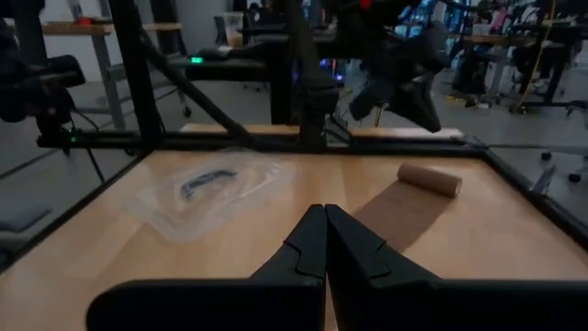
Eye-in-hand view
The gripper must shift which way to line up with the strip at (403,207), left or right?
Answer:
Right, judging by the image.
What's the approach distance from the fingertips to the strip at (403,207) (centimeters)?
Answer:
Looks like 32.2 cm.
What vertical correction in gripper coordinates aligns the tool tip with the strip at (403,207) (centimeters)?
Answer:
The gripper should go 17.0 cm down.
